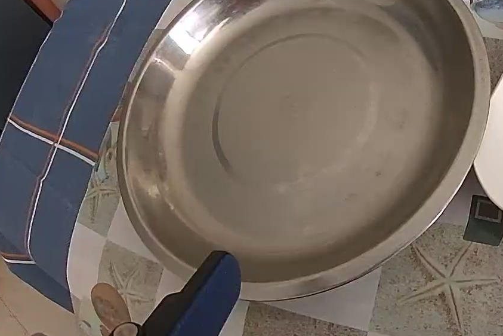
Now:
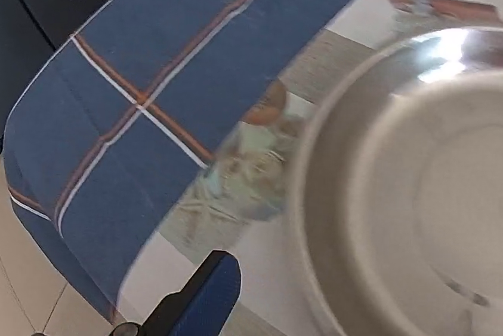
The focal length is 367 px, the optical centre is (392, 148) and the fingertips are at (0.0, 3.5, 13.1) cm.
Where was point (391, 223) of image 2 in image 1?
[199, 152]
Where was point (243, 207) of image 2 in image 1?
[117, 180]
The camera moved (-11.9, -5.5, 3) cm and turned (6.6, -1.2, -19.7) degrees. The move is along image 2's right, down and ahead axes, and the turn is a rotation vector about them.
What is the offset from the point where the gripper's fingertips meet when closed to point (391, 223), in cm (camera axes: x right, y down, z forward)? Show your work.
Match in image 1: (199, 152)
Lens distortion: too large to triangulate
Estimated depth: about 19.0 cm
Right of the camera = (x - centre x) * depth / focal length = (391 - 392) * 19.0 / 367 = -0.1 cm
Down from the camera = (y - centre y) * depth / focal length = (223 - 148) * 19.0 / 367 = 3.9 cm
From the fingertips = (right, down, depth) - fingertips = (-0.1, 3.9, 19.0) - (0.0, 3.5, 13.1) = (-0.1, 0.4, 5.9) cm
Between the fingers? no
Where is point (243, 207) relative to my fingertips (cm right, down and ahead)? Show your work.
Match in image 1: (117, 180)
Lens distortion: too large to triangulate
Estimated depth: about 19.2 cm
Right of the camera: about -8.4 cm
Down from the camera: about 3.3 cm
From the fingertips = (right, down, depth) - fingertips = (-8.4, 3.3, 19.2) - (0.0, 3.5, 13.1) = (-8.4, -0.2, 6.1) cm
Between the fingers? no
